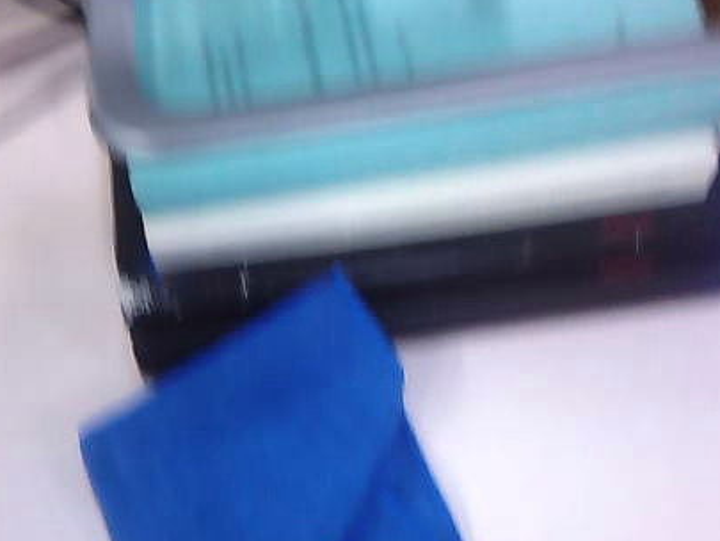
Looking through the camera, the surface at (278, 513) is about 346 millimetres away.
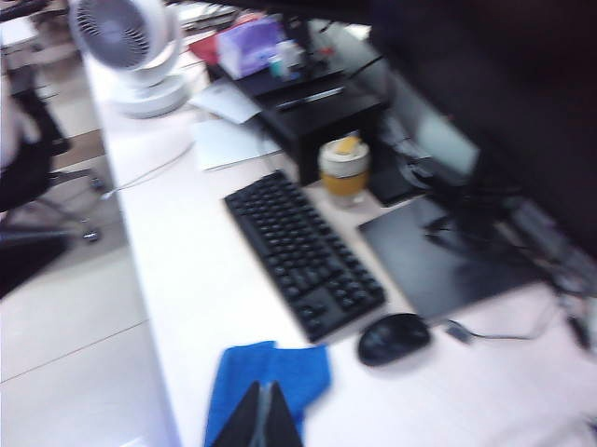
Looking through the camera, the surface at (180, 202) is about 869 millimetres away.
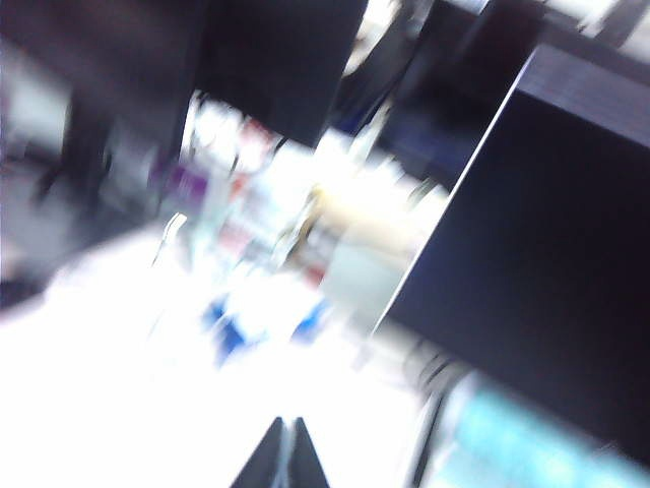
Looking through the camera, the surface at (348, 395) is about 668 millimetres away.
